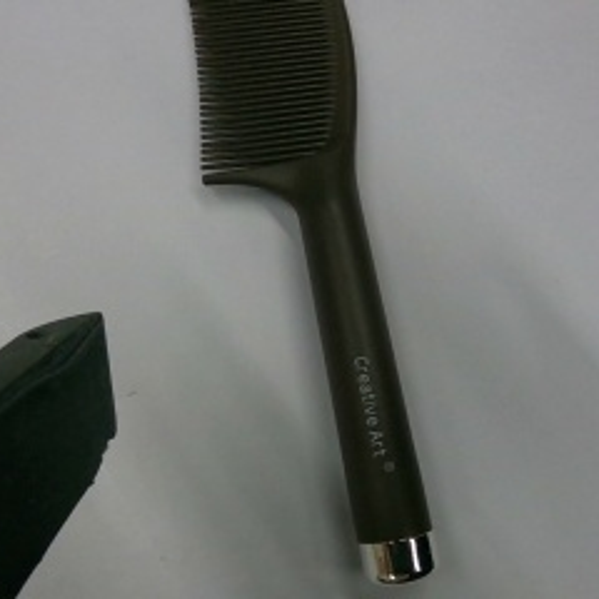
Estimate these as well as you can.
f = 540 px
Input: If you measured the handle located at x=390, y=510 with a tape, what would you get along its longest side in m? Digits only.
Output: 0.092
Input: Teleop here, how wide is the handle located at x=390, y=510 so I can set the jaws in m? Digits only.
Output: 0.016
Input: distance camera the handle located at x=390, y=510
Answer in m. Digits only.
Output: 0.124
